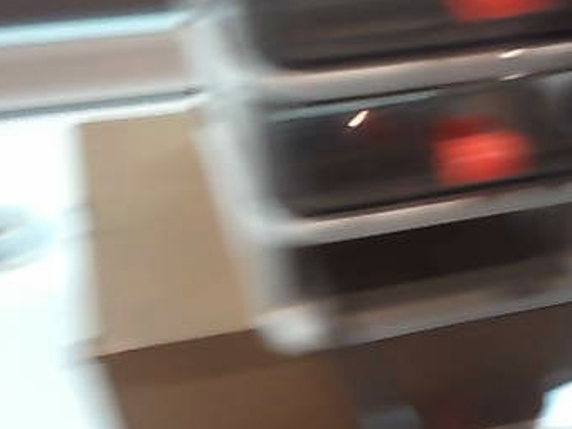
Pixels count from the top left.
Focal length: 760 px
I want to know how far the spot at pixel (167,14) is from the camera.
70 centimetres
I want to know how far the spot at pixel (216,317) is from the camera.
29 centimetres
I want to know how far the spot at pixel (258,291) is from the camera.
30 centimetres
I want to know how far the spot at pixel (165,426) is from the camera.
30 centimetres
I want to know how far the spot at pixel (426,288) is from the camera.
28 centimetres
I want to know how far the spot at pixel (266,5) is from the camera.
21 centimetres
